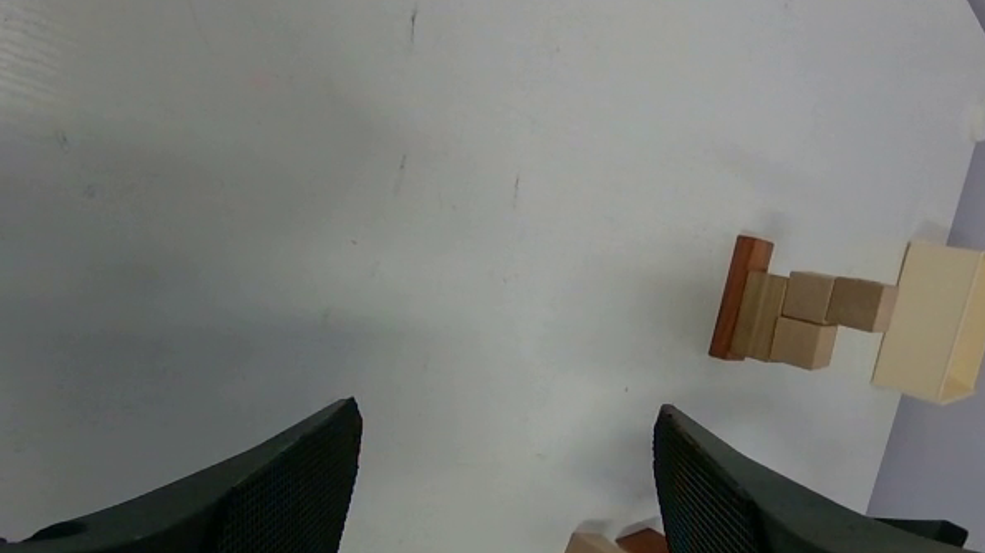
**If the tan cube at column 803, row 345 slid straight away from the gripper, which way would it move across this image, right or left?**
Right.

**In this photo, which way should my eyes move to go from the reddish-brown block at column 649, row 548 to the tan cube at column 803, row 345, left or right?**
Right.

